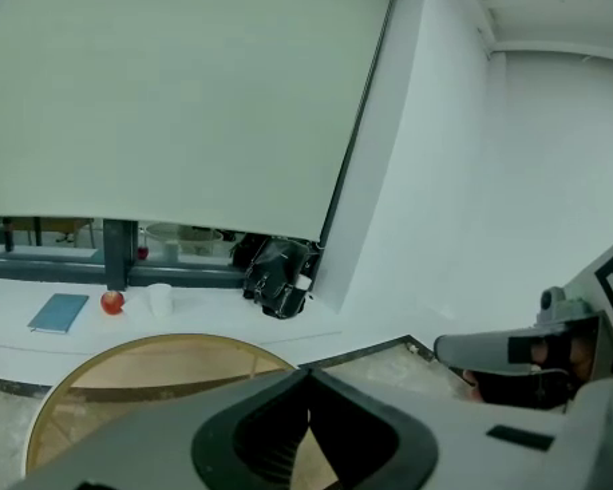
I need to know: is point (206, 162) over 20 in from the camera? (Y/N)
Y.
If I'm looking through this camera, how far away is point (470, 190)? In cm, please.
127.3
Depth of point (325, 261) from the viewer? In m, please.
1.037
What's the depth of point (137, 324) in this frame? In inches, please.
19.9
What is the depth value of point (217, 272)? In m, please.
0.933
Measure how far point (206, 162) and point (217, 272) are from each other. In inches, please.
20.0
